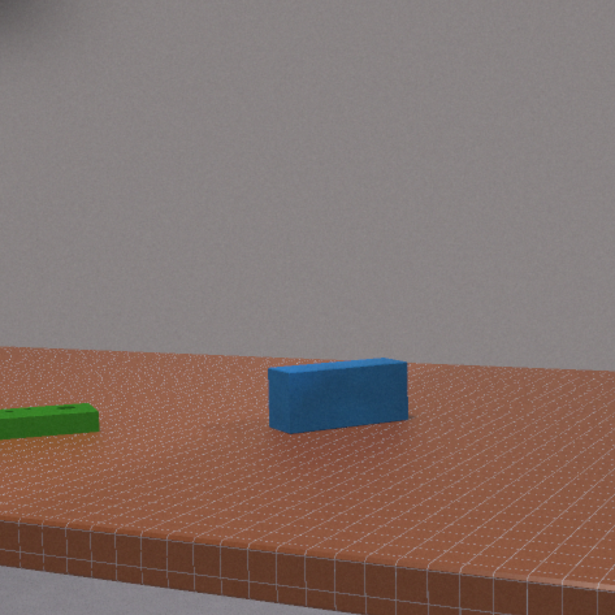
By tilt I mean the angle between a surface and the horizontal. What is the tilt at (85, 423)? 90 deg
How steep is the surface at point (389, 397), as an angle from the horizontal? 90 deg
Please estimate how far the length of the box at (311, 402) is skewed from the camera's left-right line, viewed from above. 28 deg
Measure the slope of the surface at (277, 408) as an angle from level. 90 deg
